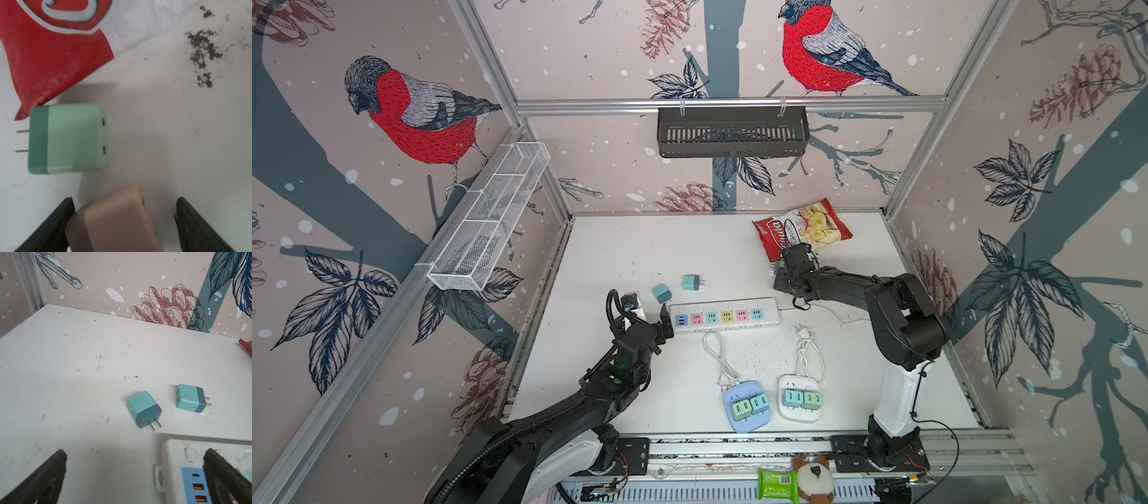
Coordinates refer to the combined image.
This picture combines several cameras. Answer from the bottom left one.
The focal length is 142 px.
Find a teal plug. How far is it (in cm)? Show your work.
Position in the image: (143, 409)
Opposite edges: (133, 419), (158, 405)
Size in pixels = √((158 - 133)² + (419 - 405)²) = 29 px
True size ≈ 4.4 cm
Depth = focal length · true size / size in pixels = 142 · 4.4 / 29 = 21.5 cm
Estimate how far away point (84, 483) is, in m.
0.172
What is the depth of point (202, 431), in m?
0.240
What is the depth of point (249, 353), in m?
0.436
